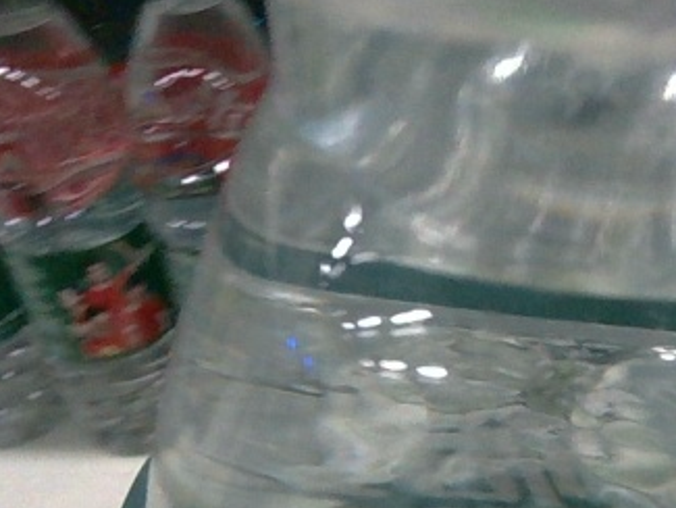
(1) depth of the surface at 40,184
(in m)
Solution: 0.315 metres
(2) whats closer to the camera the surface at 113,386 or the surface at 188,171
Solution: The surface at 188,171
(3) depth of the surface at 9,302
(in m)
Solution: 0.368 metres
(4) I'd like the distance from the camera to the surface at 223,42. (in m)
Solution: 0.295 metres
